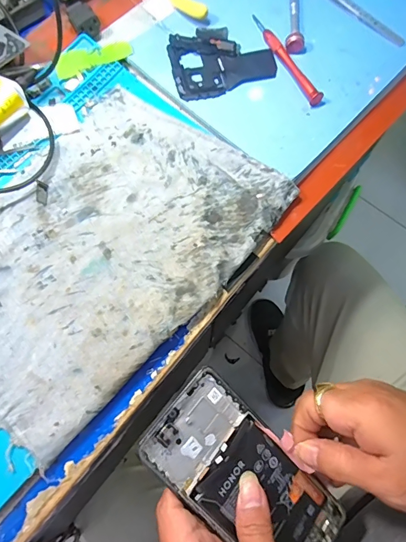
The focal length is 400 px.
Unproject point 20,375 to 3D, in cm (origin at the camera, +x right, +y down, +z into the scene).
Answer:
(-13.4, 7.7, 29.2)

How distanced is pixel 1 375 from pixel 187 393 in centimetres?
13.9

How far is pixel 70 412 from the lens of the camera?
0.281 m

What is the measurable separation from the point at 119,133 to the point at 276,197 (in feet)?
0.500

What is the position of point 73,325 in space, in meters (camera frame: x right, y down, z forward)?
(-0.099, 0.042, 0.305)

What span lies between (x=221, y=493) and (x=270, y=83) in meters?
0.343

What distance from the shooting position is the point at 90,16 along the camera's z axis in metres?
0.375

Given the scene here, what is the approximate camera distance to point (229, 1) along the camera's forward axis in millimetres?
401

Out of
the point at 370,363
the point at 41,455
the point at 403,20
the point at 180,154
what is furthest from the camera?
the point at 370,363

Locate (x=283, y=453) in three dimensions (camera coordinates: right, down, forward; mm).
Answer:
(58, 132, 288)

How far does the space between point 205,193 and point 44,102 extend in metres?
0.175

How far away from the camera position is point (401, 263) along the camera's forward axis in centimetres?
128.8

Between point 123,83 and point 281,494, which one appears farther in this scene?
point 123,83

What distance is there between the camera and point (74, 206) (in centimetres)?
33.7

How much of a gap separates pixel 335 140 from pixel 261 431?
0.827 feet

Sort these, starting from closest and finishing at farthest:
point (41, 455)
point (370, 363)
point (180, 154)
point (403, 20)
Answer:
point (41, 455), point (180, 154), point (403, 20), point (370, 363)

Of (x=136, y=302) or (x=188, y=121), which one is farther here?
(x=188, y=121)

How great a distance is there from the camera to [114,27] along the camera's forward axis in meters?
0.396

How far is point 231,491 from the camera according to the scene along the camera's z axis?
0.872ft

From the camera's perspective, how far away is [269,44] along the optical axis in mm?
381

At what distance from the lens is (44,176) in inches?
13.40

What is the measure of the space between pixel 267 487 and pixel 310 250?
420 millimetres

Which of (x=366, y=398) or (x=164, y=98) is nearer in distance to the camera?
(x=366, y=398)
